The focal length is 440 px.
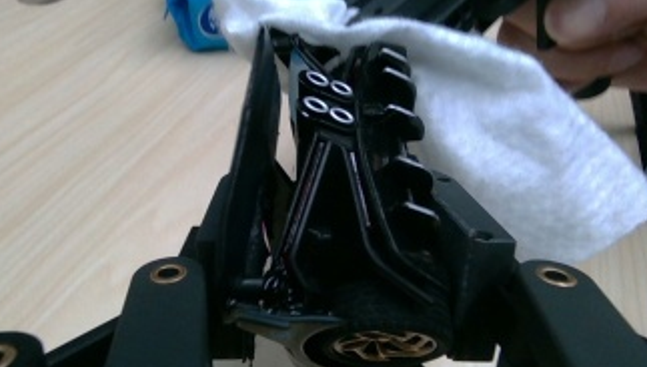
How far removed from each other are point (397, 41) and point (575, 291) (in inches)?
2.16

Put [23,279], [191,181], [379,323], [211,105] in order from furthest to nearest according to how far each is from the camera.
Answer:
[211,105] → [191,181] → [23,279] → [379,323]

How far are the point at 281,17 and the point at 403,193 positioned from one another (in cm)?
4.1

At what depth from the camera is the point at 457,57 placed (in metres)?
0.11

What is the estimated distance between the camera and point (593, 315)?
64 millimetres

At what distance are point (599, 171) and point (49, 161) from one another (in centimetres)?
27.6

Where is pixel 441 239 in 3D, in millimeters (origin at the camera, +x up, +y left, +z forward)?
(-10, -21, 79)

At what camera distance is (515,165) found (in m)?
0.12

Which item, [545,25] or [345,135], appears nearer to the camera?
[345,135]

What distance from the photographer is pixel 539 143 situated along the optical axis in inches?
4.60

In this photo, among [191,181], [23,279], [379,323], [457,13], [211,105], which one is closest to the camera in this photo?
[379,323]

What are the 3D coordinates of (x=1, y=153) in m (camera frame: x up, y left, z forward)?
(0.019, 0.200, 0.255)

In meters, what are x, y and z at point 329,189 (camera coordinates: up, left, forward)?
(-0.001, -0.001, 0.079)

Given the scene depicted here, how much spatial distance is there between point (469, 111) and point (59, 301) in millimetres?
195

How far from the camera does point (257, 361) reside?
0.19 meters

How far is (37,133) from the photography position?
27.0 cm

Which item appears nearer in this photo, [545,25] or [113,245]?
[545,25]

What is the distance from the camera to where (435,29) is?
97 millimetres

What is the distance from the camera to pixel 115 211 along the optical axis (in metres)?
0.23

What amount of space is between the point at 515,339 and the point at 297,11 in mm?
70

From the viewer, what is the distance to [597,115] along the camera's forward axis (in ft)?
1.05

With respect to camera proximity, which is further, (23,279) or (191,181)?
(191,181)

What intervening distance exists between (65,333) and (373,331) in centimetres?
17.2
